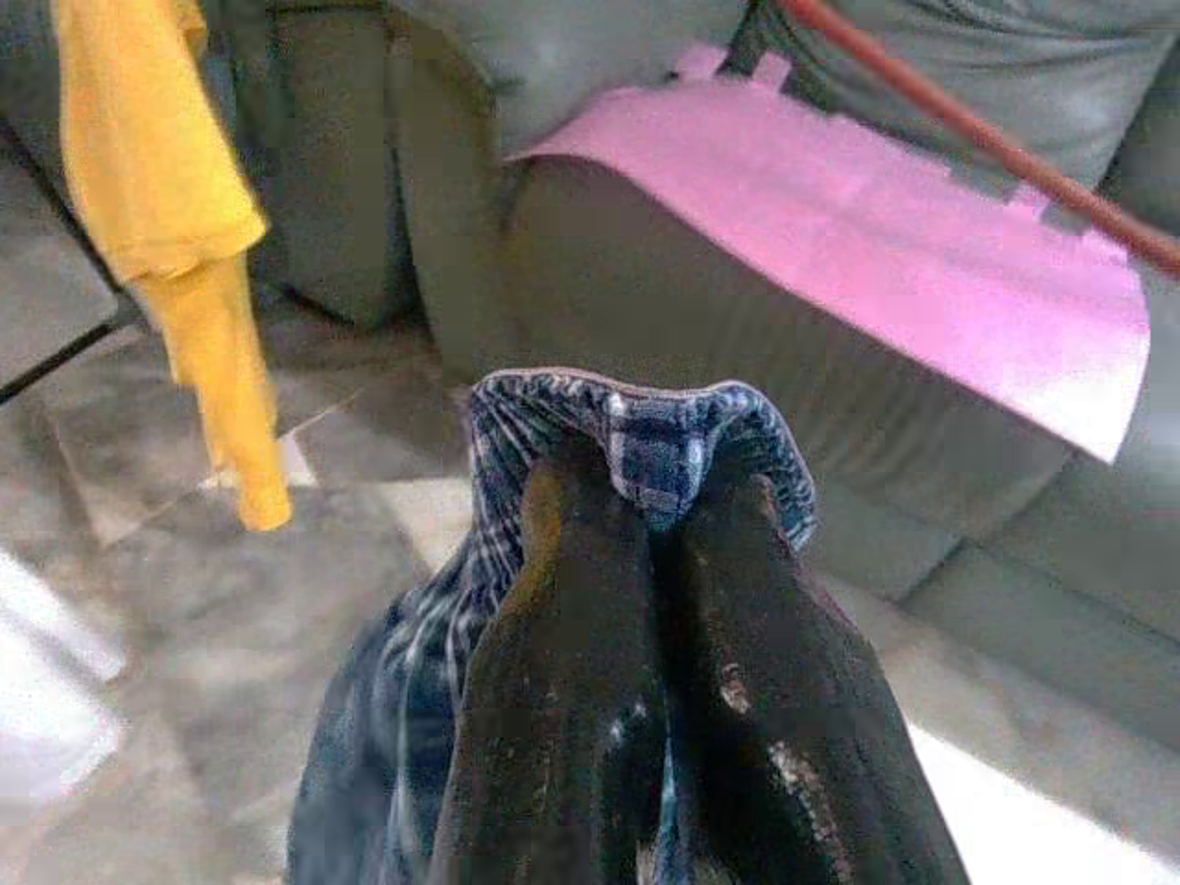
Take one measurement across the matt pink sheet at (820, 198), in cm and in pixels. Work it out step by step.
Actual size ~ 51.4 cm
Edges: (616, 90), (1144, 370)
Size in pixels = sqrt((1144 - 616)**2 + (370 - 90)**2) = 598 px
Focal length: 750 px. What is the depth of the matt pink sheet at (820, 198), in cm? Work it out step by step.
Distance = focal length * actual size / size in pixels = 750 * 51.4 / 598 = 64.5 cm
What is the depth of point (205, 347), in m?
0.564
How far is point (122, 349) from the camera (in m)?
1.016
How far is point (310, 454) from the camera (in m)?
0.938
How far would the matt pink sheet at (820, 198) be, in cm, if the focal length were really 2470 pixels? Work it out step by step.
Distance = focal length * actual size / size in pixels = 2470 * 51.4 / 598 = 212.3 cm
